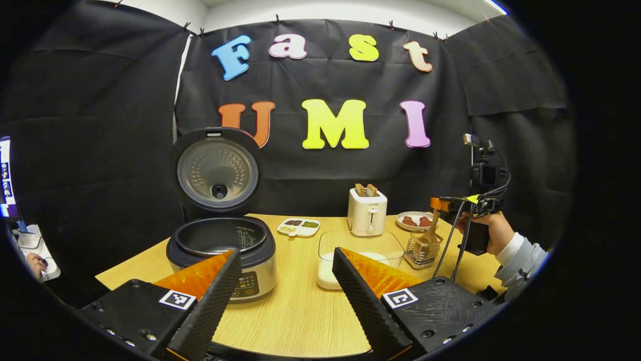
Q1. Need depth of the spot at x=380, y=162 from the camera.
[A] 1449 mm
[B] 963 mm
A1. [B] 963 mm

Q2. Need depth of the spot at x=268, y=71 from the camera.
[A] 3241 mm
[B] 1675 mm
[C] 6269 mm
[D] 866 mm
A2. [D] 866 mm

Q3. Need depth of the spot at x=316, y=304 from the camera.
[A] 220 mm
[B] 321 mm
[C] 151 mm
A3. [B] 321 mm

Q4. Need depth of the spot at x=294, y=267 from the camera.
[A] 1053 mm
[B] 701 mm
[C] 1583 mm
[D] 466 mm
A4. [D] 466 mm

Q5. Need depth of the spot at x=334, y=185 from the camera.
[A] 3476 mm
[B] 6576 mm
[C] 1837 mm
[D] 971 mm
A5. [D] 971 mm

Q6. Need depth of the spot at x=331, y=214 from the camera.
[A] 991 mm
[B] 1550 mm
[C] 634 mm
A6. [A] 991 mm

